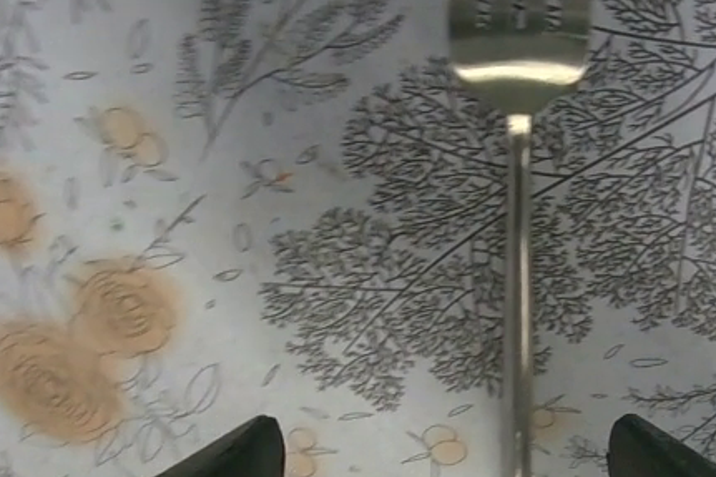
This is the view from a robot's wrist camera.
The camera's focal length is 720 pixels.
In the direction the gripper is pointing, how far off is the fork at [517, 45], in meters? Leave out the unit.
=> 0.051
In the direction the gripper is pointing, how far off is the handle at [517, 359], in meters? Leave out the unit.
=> 0.036
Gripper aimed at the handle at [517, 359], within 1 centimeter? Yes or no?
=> no
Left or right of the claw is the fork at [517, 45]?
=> right
